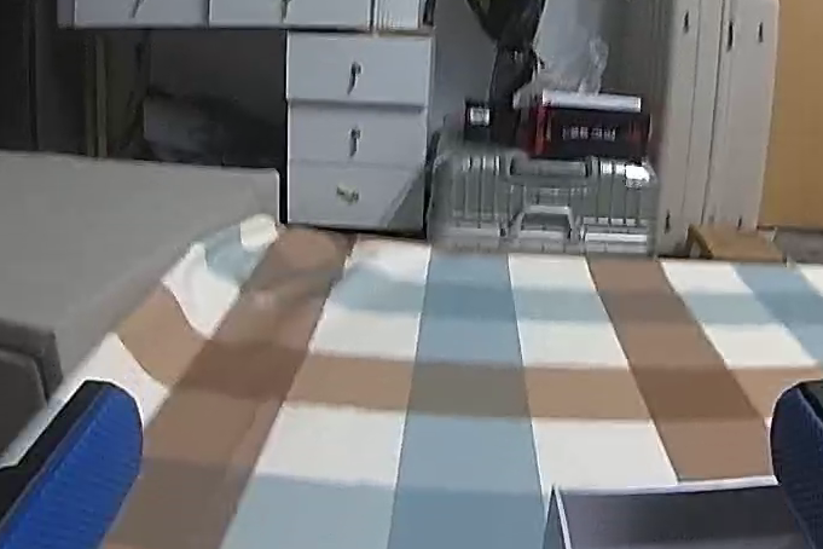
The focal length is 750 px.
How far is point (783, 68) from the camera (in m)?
2.162
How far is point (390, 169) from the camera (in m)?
1.771
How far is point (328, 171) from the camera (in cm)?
177.6
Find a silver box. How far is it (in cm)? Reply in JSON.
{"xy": [497, 196], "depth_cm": 152.2}
